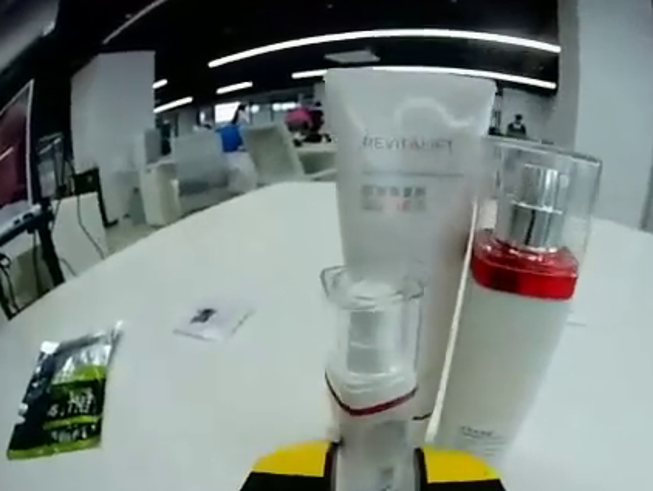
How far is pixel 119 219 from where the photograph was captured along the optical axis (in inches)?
149.80

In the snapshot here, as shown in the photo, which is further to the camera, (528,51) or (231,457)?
(528,51)

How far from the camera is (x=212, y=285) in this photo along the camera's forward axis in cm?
37.1

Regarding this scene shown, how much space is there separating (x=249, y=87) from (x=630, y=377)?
5.554 m

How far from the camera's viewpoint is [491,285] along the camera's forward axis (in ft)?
0.306

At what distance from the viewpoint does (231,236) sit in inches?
21.24

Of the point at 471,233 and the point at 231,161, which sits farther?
the point at 231,161

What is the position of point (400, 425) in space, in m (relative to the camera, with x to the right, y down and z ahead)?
(0.022, 0.056, 0.090)

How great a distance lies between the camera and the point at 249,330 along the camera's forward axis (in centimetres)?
28.2

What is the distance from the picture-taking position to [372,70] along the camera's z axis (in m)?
0.099

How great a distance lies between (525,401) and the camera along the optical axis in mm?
99

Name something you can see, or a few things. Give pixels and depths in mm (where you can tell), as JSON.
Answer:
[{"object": "small white card", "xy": [211, 319], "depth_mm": 301}, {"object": "taller white bottle", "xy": [520, 326], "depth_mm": 89}, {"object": "white tube", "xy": [407, 202], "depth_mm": 106}, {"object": "small white bottle", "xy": [372, 372], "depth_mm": 87}, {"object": "green sachet", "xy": [64, 395]}]

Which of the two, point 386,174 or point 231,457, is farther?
point 231,457

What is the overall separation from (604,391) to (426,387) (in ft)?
0.577

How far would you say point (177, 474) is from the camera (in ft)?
0.469

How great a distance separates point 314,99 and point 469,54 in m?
2.385

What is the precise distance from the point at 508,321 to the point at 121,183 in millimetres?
4739

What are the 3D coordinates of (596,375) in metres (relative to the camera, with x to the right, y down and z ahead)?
(0.217, 0.098, 0.183)
